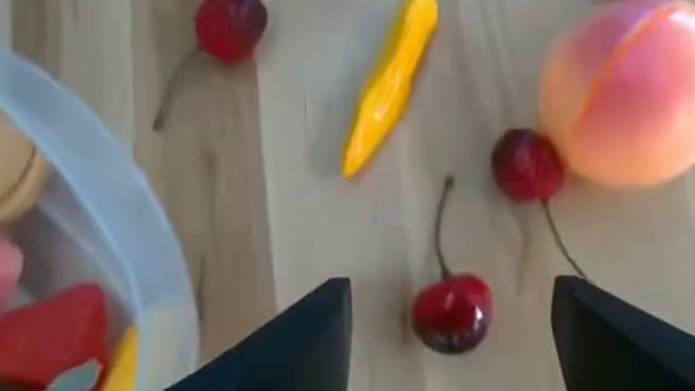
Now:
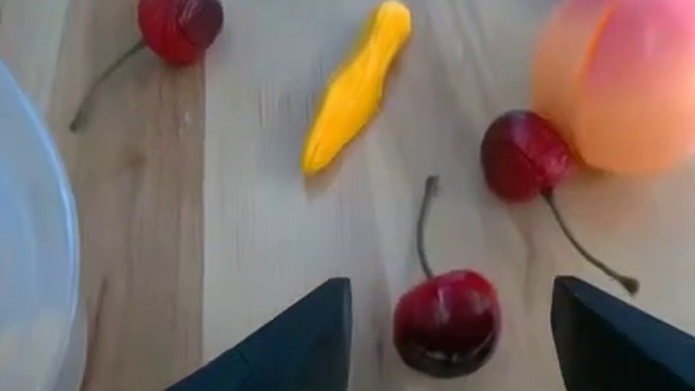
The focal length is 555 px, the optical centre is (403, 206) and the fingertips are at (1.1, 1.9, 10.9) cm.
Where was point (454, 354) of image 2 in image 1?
[457, 340]
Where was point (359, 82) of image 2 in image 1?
[389, 90]
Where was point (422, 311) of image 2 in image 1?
[435, 307]
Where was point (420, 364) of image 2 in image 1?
[433, 345]
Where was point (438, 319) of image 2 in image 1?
[447, 314]
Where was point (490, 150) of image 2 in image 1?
[498, 163]
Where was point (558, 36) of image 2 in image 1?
[560, 79]
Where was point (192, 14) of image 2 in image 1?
[242, 23]
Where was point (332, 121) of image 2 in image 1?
[366, 131]
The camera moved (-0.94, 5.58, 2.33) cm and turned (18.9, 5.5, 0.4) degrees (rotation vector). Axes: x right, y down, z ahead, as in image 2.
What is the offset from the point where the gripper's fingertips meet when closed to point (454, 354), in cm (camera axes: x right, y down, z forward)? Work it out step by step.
Match in image 1: (457, 340)
Lens distortion: small
Without the rotation = (457, 340) rotated by (-18.9, -5.5, -0.4) degrees = (409, 558)
Shift in y = 558 - 354 = 204 px
Pixels from centre = 558 - 206 = 352 px
Depth = (focal length * move down - pixels from centre * move ahead) / shift = (555 * 5.58 - 352 * 2.33) / 204 = (3096.9 - 820.16) / 204 = 2276.74 / 204 = 11.2 cm
Right of the camera = (x - centre x) * depth / focal length = (454 - 403) * 11.2 / 555 = 1.0 cm
Down from the camera = (y - centre y) * depth / focal length = (354 - 206) * 11.2 / 555 = 3.0 cm
From the fingertips = (right, down, depth) - fingertips = (1.0, 3.0, 11.2) - (1.1, 1.9, 10.9) = (-0.1, 1.1, 0.3) cm
Between the fingers? maybe
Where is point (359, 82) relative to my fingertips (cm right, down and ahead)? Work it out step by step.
Match in image 1: (389, 90)
Lens distortion: small
Without the rotation = (389, 90) rotated by (-18.9, -5.5, -0.4) degrees = (335, 275)
Shift in y = 275 - 82 = 193 px
Pixels from centre = 275 - 206 = 69 px
Depth = (focal length * move down - pixels from centre * move ahead) / shift = (555 * 5.58 - 69 * 2.33) / 193 = (3096.9 - 160.77) / 193 = 2936.13 / 193 = 15.2 cm
Right of the camera = (x - centre x) * depth / focal length = (359 - 403) * 15.2 / 555 = -1.2 cm
Down from the camera = (y - centre y) * depth / focal length = (82 - 206) * 15.2 / 555 = -3.4 cm
From the fingertips = (right, down, depth) - fingertips = (-1.2, -3.4, 15.2) - (1.1, 1.9, 10.9) = (-2.3, -5.3, 4.3) cm
Between the fingers? no
